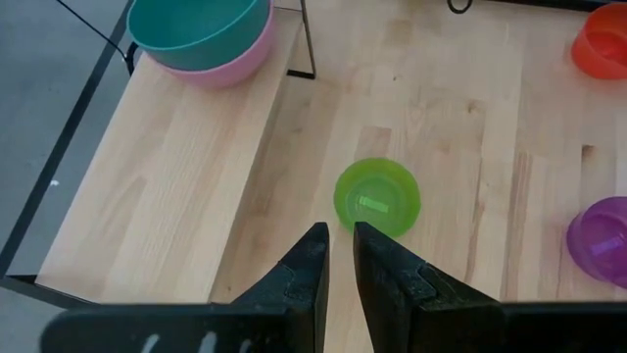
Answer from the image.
hand-cam up/down offset from the gripper axis to the teal bowl at 194,25:
Up 100 mm.
the pink bowl at 218,77 relative to gripper:
Left 113 mm, up 43 mm and forward 253 mm.
measured fingertip distance to the green bowl at 377,194:
377 mm.
the teal bowl at 194,25 side relative to gripper (left/right):
Left.
the teal bowl at 194,25 z-depth:
375 mm.
